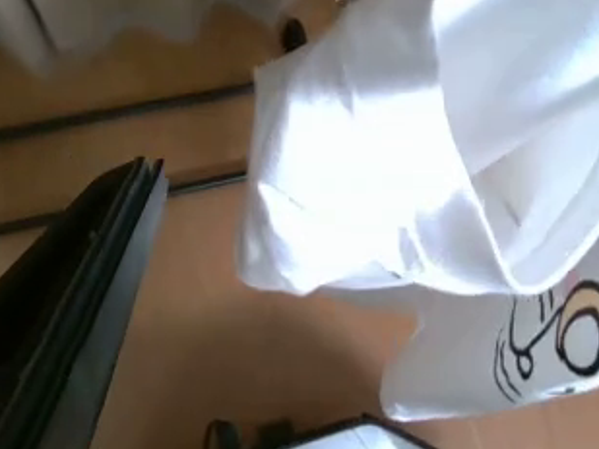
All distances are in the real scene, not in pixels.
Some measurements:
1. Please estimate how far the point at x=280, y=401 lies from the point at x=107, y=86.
64.4 cm
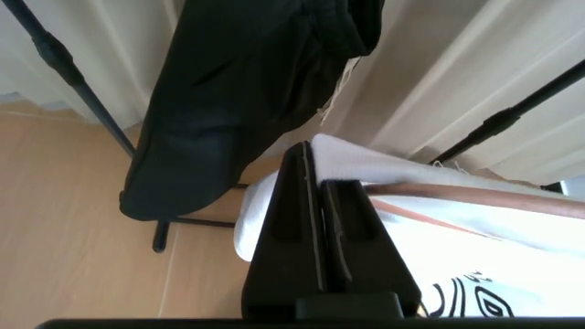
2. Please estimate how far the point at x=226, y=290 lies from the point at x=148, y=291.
26.3 cm
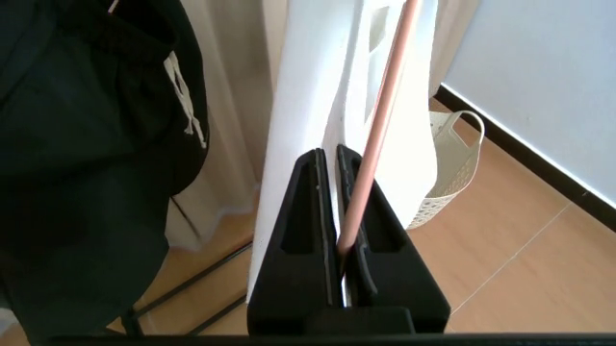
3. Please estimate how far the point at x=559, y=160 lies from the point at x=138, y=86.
138.3 cm
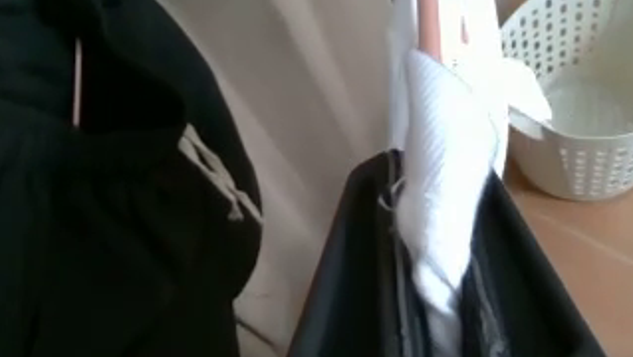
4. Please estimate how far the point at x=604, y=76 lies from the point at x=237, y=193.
102.9 cm
